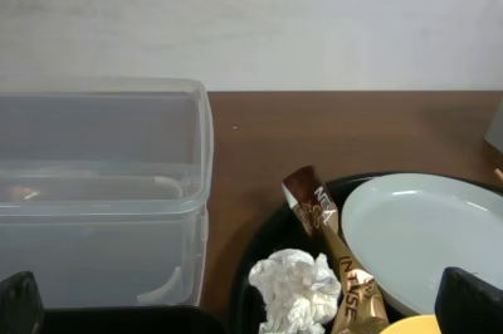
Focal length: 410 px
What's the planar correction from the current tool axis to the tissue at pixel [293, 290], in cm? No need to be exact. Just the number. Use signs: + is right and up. 4, -14
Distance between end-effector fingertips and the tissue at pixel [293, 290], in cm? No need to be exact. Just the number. 20
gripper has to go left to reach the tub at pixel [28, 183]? yes
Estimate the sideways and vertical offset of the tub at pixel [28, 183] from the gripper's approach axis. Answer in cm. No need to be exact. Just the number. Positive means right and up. -21, -14
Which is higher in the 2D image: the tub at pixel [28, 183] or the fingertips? the tub at pixel [28, 183]
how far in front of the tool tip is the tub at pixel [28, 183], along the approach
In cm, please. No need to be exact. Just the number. 27
